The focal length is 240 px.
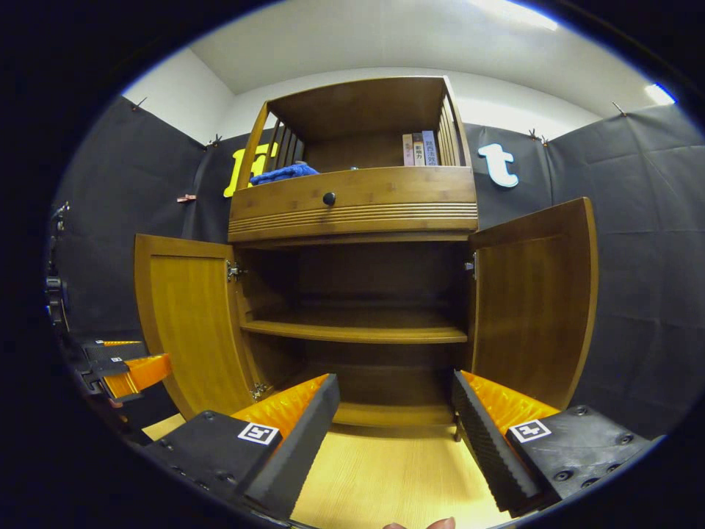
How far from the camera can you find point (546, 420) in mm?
48

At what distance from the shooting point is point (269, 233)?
47.5 cm

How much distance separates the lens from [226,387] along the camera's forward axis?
1.349 ft

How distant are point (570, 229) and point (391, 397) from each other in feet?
2.176

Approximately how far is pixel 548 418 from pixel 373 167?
902 millimetres

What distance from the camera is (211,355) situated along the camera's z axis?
0.394 metres

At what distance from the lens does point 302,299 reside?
33.94 inches

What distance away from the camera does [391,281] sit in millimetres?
803

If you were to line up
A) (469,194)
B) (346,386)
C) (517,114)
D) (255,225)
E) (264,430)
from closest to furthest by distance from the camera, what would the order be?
(264,430)
(469,194)
(255,225)
(346,386)
(517,114)

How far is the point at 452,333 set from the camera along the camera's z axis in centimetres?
42.5

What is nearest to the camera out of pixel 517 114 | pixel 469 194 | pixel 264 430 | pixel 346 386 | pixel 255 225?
pixel 264 430

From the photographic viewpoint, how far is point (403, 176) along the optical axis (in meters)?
0.420

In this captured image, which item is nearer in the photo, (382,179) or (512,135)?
(382,179)

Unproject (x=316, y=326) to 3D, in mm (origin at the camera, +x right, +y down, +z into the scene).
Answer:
(-87, 164, 534)

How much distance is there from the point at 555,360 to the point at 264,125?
865mm

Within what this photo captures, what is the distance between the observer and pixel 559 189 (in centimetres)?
77.0

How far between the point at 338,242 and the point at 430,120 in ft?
2.103

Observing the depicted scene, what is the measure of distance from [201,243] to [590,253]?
564 mm

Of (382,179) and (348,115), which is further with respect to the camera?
(348,115)

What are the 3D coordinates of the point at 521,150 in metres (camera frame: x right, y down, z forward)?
(0.849, -0.704, 0.857)

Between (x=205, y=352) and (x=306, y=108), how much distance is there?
82.2 cm

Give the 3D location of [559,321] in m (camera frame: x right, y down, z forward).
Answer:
(0.185, 0.059, 0.147)

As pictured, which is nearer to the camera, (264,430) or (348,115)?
(264,430)
